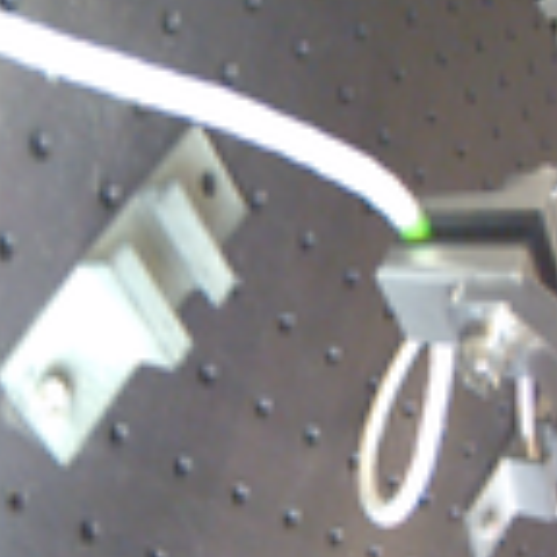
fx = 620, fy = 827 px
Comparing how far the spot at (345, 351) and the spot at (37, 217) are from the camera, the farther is the spot at (345, 351).
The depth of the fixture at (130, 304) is 16.2 cm.
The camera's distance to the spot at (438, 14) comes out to 27.9 cm.
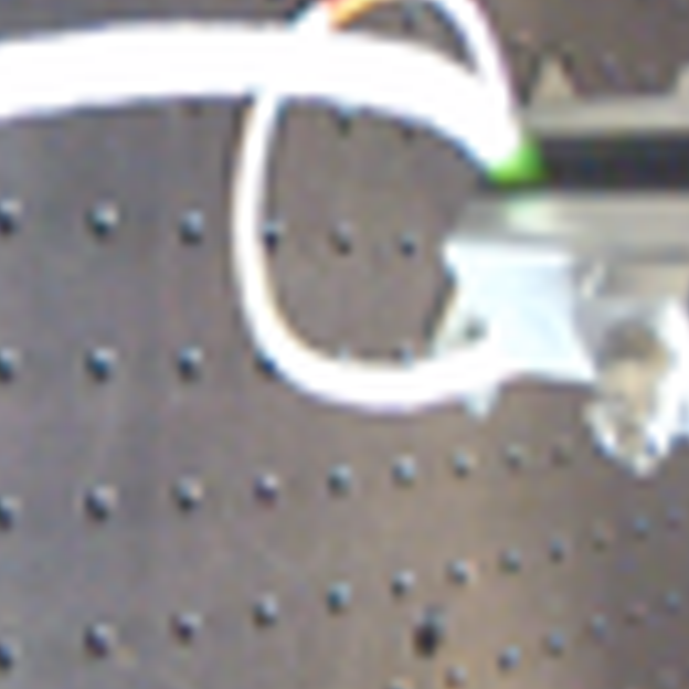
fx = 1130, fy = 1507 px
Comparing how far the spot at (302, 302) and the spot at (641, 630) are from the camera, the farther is the spot at (641, 630).
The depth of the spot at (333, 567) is 30.6 cm.
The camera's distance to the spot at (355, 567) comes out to 31.0 cm.
